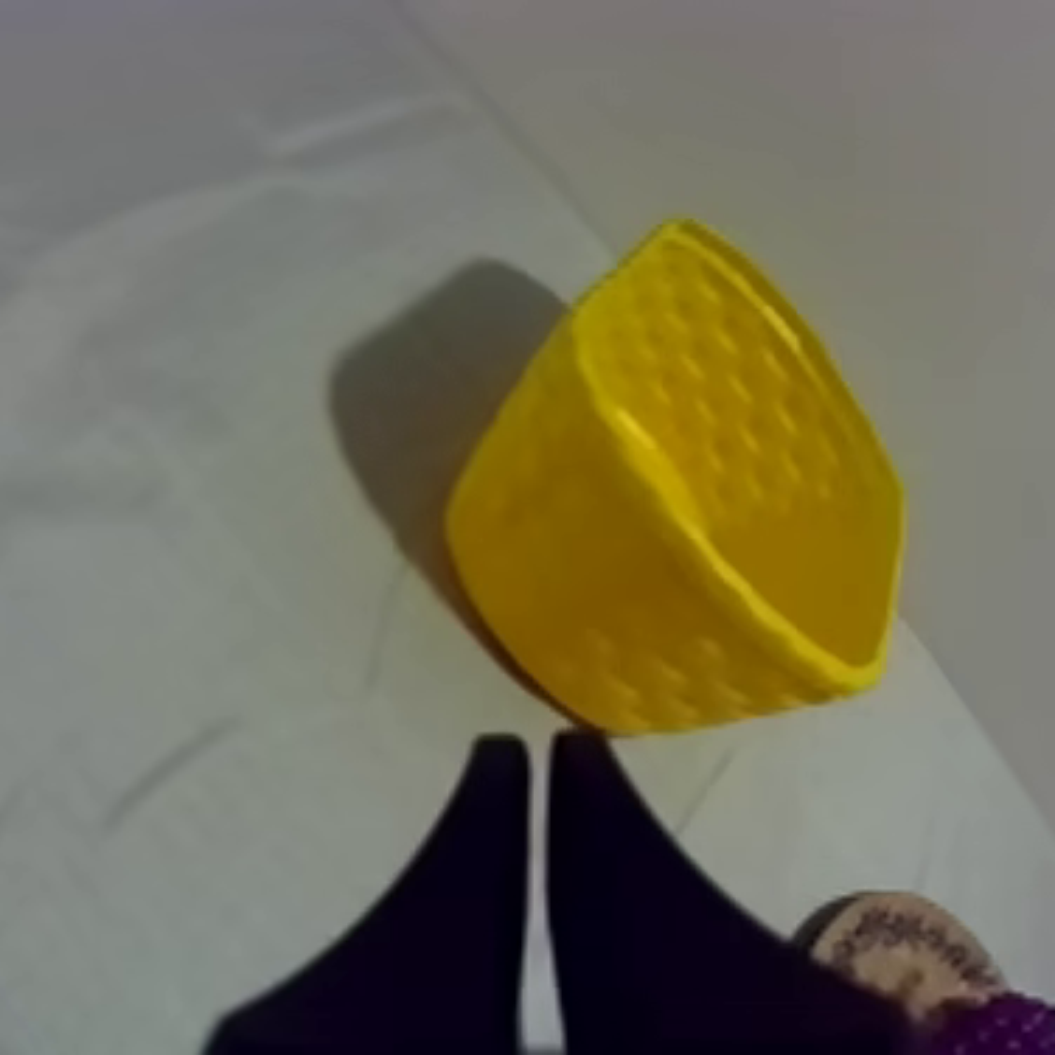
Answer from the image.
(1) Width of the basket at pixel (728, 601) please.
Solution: Approximately 17.0 centimeters.
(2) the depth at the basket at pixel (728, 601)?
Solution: Approximately 36.9 centimeters.
